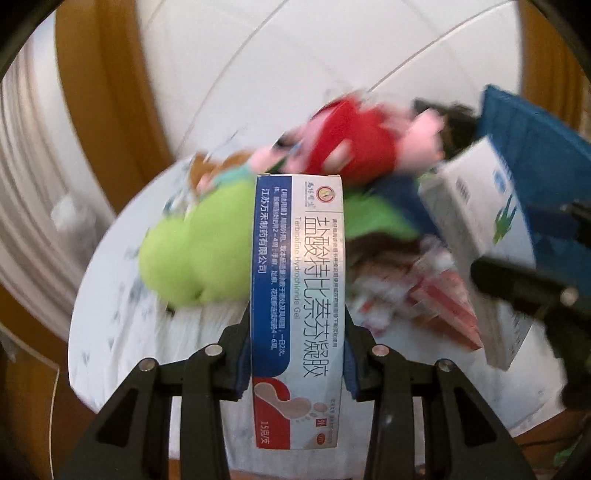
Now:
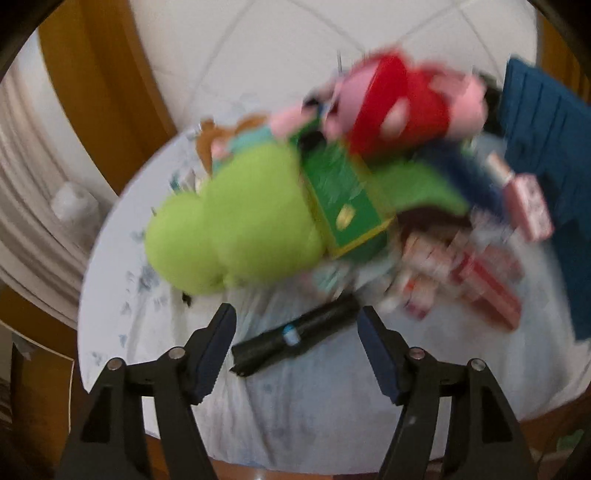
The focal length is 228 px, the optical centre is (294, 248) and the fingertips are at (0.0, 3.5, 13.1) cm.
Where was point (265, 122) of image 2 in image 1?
[247, 161]
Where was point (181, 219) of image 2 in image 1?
[169, 241]
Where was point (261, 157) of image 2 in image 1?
[237, 191]
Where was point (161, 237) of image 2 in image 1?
[152, 255]
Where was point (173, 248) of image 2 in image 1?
[162, 265]
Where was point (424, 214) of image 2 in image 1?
[377, 242]
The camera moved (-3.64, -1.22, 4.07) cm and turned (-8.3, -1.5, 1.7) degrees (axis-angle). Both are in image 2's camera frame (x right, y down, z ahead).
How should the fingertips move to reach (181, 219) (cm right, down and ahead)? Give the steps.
In image 1: (169, 241)
Lens distortion: too large to triangulate
Estimated depth ≈ 19.6 cm
Right of the camera ≈ -10.7 cm
Down from the camera ≈ -2.8 cm
Offset = (right, down, depth) − fingertips = (-10.7, -2.8, 19.6) − (0.0, 3.5, 13.1) = (-10.7, -6.3, 6.5) cm
Is that point where the fingertips would close? no
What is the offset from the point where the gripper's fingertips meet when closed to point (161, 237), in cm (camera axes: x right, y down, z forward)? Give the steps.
In image 1: (152, 255)
Lens distortion: too large to triangulate
Estimated depth ≈ 20.1 cm
Right of the camera ≈ -13.3 cm
Down from the camera ≈ -1.1 cm
Offset = (right, down, depth) − fingertips = (-13.3, -1.1, 20.1) − (0.0, 3.5, 13.1) = (-13.3, -4.6, 7.0) cm
Is that point where the fingertips would close? no
